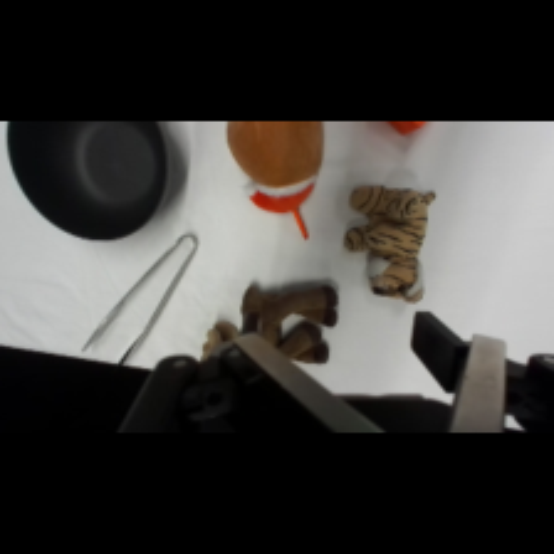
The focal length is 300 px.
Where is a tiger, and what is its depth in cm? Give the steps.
Pixel: (389, 241)
Edge pixels: (380, 292), (393, 189)
Size in the image = √((393 − 380)² + (292 − 189)²) = 104 px
Actual size ≈ 11.9 cm
Depth = focal length × actual size / size in the image = 300 × 11.9 / 104 = 34.3 cm
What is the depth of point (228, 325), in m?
0.425
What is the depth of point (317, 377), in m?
0.444
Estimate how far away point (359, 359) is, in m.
0.432
